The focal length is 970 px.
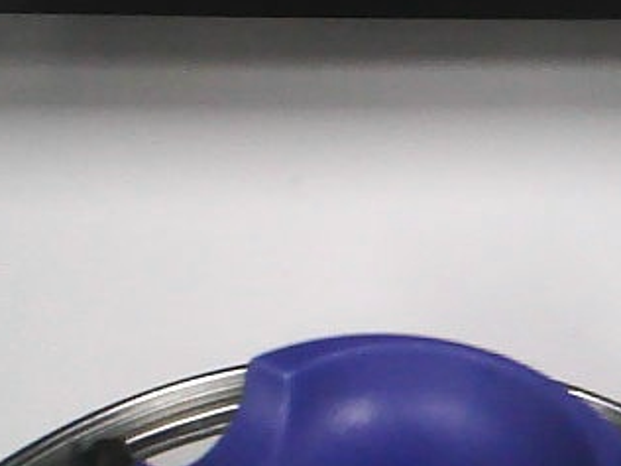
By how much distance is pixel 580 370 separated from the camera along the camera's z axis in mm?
429

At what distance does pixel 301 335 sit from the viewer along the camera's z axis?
1.352 ft

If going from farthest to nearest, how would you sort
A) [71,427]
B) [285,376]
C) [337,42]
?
[337,42] → [71,427] → [285,376]

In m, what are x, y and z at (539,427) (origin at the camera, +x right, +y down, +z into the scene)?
(0.029, 0.025, 0.121)

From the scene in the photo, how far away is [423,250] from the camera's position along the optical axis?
0.401 meters

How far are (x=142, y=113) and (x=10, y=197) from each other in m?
0.060

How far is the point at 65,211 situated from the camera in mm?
384

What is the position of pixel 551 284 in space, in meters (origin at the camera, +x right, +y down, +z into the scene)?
(0.104, 0.022, 0.411)

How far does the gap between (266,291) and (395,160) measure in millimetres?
77

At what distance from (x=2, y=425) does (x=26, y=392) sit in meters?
0.019

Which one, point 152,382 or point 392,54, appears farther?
point 152,382

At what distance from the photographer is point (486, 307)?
41.4cm

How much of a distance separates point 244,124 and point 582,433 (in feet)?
0.905

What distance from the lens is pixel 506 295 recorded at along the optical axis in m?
0.412

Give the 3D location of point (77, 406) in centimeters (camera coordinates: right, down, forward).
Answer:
(-9.7, 7.3, 41.7)

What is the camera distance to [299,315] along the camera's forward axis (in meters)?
0.408

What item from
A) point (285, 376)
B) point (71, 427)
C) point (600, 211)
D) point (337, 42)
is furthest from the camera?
point (600, 211)

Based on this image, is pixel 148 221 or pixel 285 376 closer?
pixel 285 376

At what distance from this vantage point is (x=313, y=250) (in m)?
0.398

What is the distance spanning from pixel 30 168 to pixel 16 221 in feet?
0.074

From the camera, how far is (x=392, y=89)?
37.5 centimetres

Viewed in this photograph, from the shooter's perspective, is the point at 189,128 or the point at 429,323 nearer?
the point at 189,128

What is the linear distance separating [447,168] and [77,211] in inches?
5.75
